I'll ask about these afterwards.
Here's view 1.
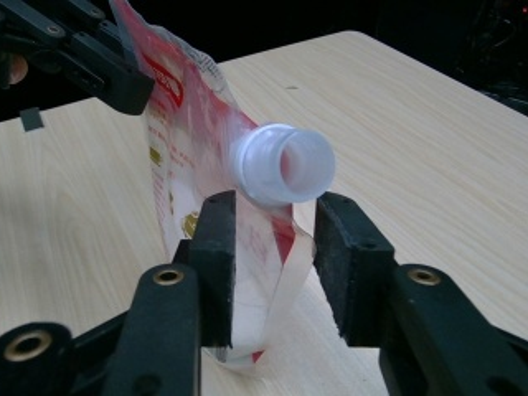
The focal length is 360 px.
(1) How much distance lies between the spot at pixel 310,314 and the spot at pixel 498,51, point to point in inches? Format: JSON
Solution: {"result_in": 73.0}
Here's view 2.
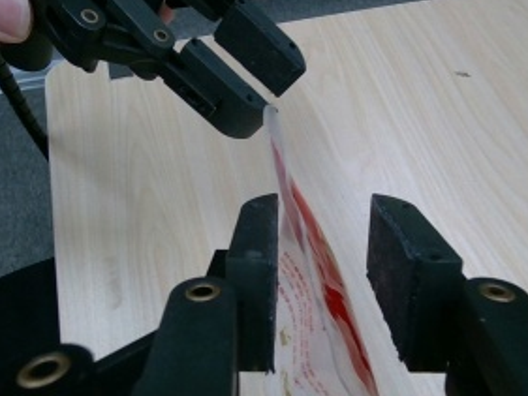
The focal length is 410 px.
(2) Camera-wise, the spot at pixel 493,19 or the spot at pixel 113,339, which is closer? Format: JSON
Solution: {"result": "spot at pixel 113,339"}
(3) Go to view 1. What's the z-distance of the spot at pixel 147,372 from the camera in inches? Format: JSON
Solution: {"result_in": 1.8}
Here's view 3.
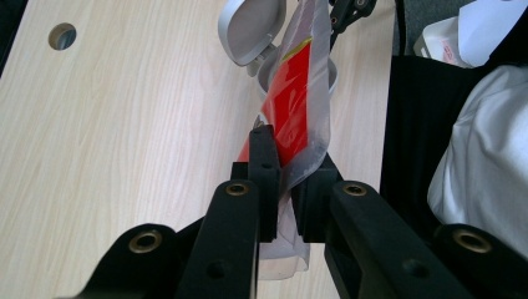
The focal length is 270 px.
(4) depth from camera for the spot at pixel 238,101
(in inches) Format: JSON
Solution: {"result_in": 15.2}
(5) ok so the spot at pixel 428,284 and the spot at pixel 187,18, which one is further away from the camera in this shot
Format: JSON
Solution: {"result": "spot at pixel 187,18"}
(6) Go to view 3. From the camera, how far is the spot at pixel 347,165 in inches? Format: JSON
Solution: {"result_in": 14.0}
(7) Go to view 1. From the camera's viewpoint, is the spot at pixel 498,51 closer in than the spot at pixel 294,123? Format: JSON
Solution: {"result": false}
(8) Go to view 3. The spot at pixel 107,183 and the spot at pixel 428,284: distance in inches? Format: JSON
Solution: {"result_in": 16.5}
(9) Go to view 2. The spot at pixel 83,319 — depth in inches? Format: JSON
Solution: {"result_in": 10.9}
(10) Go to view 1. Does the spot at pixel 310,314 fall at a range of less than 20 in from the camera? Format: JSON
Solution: {"result": true}
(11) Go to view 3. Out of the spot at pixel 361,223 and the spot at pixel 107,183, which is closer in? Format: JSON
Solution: {"result": "spot at pixel 361,223"}
